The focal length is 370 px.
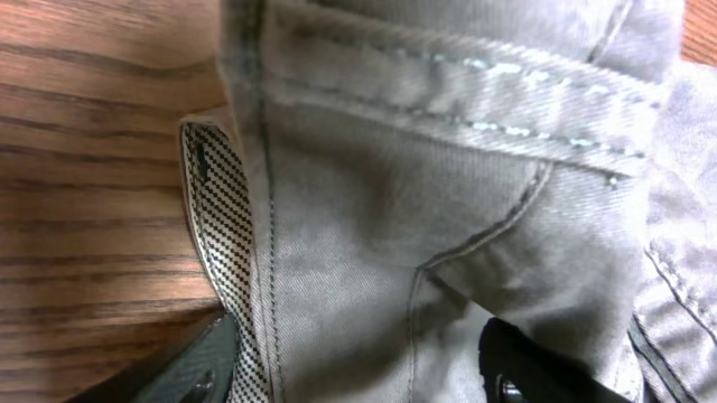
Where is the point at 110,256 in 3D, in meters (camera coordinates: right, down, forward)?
(-0.057, 0.013, 0.083)

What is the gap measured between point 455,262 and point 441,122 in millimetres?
33

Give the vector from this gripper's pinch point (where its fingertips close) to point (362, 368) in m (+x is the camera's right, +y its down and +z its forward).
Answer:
(0.002, 0.012, 0.003)

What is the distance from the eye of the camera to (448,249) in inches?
3.19

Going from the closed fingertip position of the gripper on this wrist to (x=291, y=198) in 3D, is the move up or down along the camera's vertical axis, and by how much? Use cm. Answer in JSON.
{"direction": "up", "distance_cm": 3.5}

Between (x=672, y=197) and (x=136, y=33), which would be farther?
(x=672, y=197)

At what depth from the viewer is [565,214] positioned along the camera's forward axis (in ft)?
0.227

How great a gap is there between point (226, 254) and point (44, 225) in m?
0.038

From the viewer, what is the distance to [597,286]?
70mm

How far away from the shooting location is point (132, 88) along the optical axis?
0.271 ft

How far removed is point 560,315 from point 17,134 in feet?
0.385

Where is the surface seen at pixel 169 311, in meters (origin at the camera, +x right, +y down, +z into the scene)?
(-0.046, 0.027, 0.088)

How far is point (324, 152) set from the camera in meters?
0.078

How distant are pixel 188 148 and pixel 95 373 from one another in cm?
5.6

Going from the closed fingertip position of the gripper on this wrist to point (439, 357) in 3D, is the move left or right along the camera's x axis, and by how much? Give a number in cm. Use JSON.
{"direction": "right", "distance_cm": 2.4}

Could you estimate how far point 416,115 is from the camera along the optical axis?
6.9cm

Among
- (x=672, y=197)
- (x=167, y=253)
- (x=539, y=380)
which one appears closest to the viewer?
(x=539, y=380)

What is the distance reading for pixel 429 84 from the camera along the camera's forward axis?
67 millimetres

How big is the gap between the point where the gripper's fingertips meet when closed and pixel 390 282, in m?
0.016

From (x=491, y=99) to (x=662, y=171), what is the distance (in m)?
0.143

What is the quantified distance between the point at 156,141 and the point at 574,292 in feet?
0.318

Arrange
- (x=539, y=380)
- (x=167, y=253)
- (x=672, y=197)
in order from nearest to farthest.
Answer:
(x=539, y=380)
(x=167, y=253)
(x=672, y=197)

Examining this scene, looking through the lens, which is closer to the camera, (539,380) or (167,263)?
(539,380)

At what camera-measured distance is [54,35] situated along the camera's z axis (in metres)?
0.076

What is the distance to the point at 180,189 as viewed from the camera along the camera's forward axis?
0.288 ft

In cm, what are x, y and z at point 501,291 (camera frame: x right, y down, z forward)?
(3.0, 1.9, 7.7)
